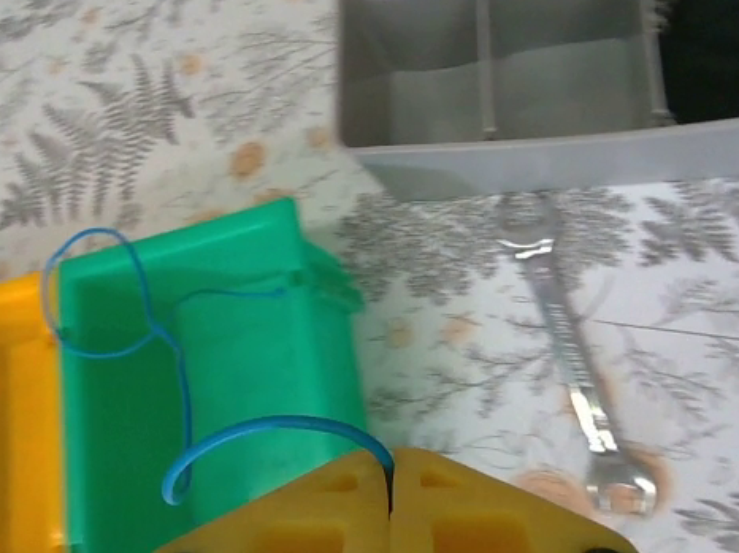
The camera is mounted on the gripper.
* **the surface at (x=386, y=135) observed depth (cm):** 31.1
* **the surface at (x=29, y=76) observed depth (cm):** 42.2
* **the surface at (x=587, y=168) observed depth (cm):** 25.6
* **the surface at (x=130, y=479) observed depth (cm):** 28.1
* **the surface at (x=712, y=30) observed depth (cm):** 21.6
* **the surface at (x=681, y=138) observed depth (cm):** 21.6
